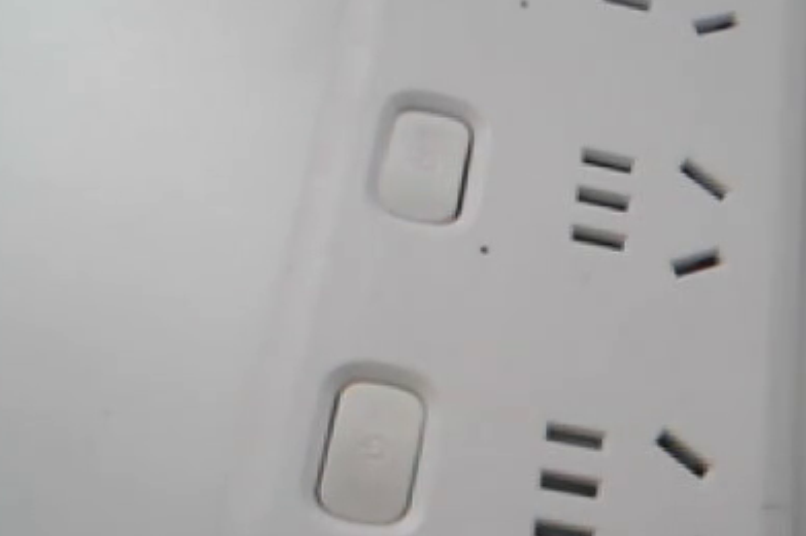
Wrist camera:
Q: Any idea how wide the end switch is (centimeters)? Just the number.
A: 1.1
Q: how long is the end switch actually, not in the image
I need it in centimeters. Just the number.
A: 1.8
